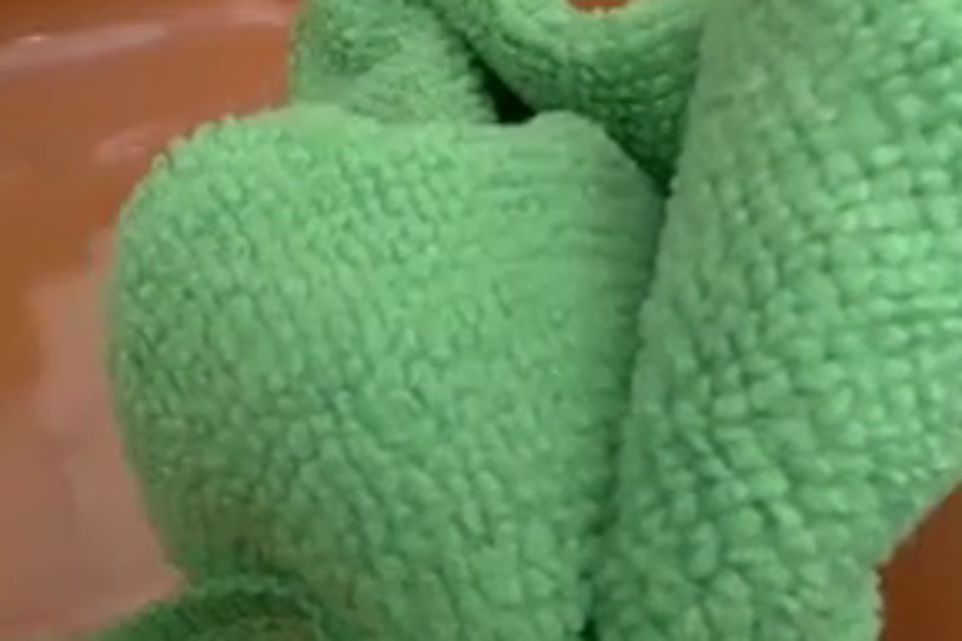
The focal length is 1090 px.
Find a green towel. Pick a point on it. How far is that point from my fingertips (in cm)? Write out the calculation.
Where the fingertips would meet: pixel (524, 590), depth: about 10.9 cm
Green towel: pixel (572, 305), depth: about 8.2 cm
Ahead = object depth - fingertip depth = 8.2 - 10.9 = -2.7 cm
Right of the fingertips: about 0.1 cm
Down from the fingertips: about -2.6 cm
Straight-line distance = sqrt(ahead^2 + right^2 + down^2) = sqrt((-2.7)^2 + 0.1^2 + (-2.6)^2) = 3.7 cm
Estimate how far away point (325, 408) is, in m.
0.077
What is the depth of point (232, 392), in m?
0.080
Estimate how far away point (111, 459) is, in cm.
22.9
